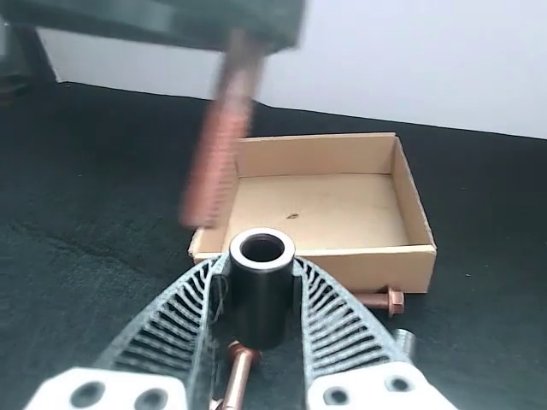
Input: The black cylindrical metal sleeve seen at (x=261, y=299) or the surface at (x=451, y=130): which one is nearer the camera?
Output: The black cylindrical metal sleeve seen at (x=261, y=299)
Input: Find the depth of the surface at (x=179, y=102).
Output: 556 millimeters
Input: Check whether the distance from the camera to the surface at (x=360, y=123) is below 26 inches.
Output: Yes
